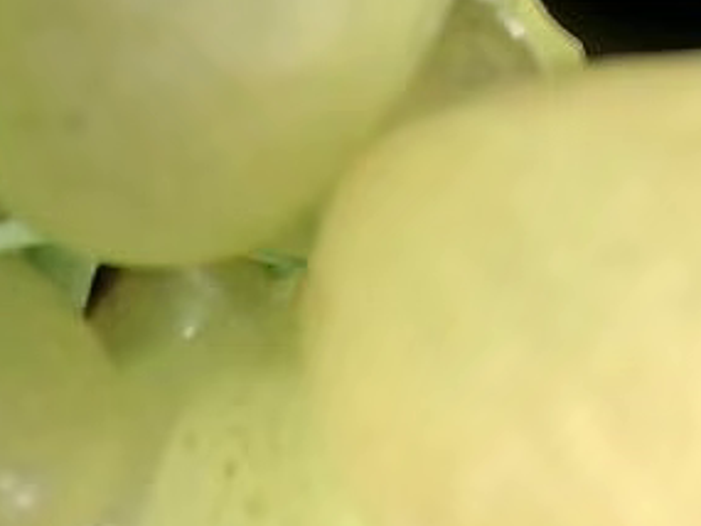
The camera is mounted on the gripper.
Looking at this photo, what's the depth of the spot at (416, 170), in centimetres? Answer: 6.3 cm
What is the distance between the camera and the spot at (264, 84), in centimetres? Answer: 5.7 cm
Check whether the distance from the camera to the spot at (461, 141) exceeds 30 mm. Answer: Yes
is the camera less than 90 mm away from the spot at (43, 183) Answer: Yes
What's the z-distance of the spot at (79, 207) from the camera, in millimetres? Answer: 61 mm
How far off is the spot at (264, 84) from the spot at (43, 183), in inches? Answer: 0.8 in
